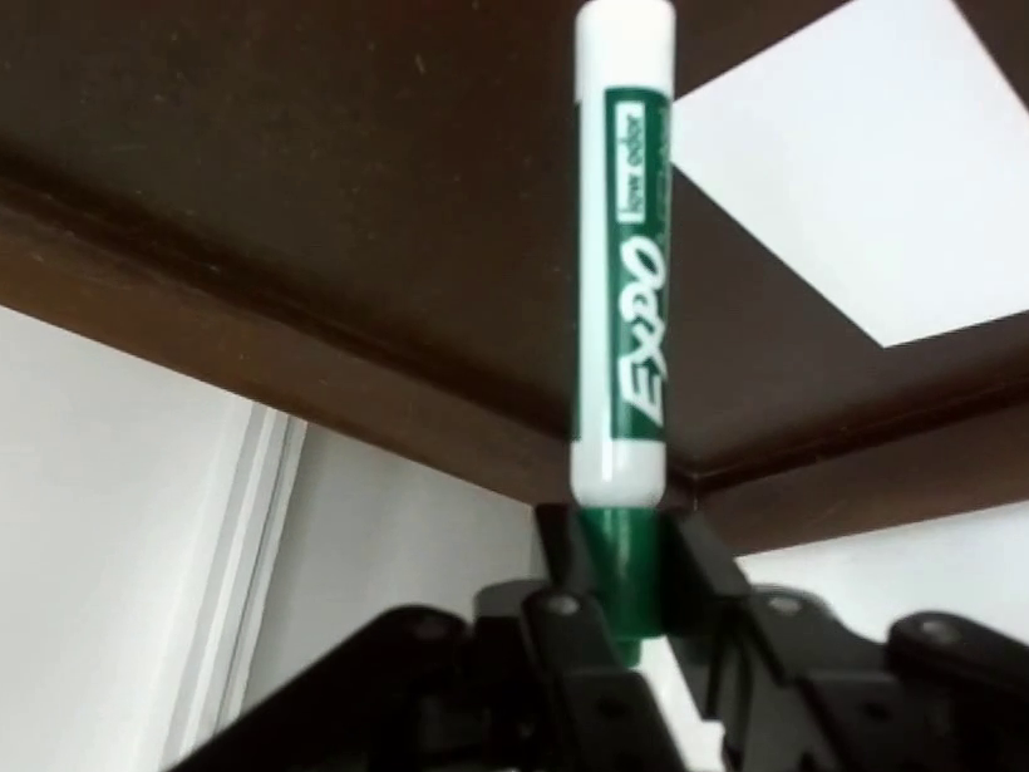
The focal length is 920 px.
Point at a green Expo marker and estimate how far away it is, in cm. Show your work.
Pixel: (623, 503)
Opposite edges: (579, 331), (664, 332)
Apparent span = √((664 - 579)² + (332 - 331)²) = 85 px
True span ≈ 1.5 cm
Distance = focal length · true span / apparent span = 920 · 1.5 / 85 = 16.2 cm
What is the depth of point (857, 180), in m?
0.235
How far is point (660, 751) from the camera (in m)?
0.091
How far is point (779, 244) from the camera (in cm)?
26.3
